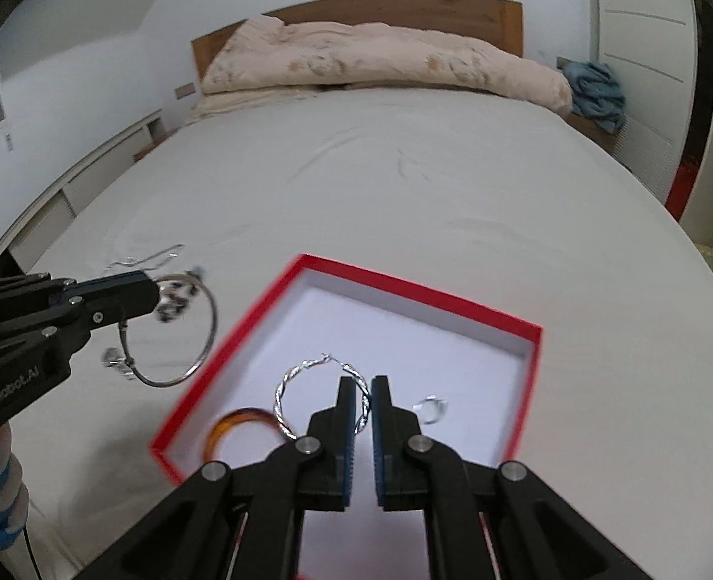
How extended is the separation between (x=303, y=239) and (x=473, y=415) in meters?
0.255

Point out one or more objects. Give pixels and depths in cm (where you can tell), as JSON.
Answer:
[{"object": "folded duvet", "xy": [383, 60], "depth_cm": 92.5}, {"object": "small silver ring", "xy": [433, 408]}, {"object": "thin plain silver hoop", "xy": [204, 338]}, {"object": "amber bangle", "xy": [229, 425]}, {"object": "red box", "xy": [472, 313], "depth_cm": 22.4}, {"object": "twisted silver hoop", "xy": [299, 383]}]

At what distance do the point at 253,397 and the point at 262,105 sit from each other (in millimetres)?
1330

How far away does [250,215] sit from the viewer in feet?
1.322

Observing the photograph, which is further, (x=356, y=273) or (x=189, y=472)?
(x=356, y=273)

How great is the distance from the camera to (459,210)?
0.355 m

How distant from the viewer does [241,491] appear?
6.0 cm

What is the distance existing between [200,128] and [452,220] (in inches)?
48.54

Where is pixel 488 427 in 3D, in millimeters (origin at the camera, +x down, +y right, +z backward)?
(91, 89, -176)

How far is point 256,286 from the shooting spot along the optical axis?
299 mm

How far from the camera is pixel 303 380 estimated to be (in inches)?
8.39

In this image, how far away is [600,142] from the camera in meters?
1.001

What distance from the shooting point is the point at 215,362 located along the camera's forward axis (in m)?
0.208

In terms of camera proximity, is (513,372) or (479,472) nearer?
(479,472)

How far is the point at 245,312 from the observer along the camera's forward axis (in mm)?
274

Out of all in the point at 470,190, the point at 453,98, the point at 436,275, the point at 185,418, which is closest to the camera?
the point at 185,418

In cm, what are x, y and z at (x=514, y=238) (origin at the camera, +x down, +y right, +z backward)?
(-6.0, 17.8, -30.9)

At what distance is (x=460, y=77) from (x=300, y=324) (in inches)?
44.77
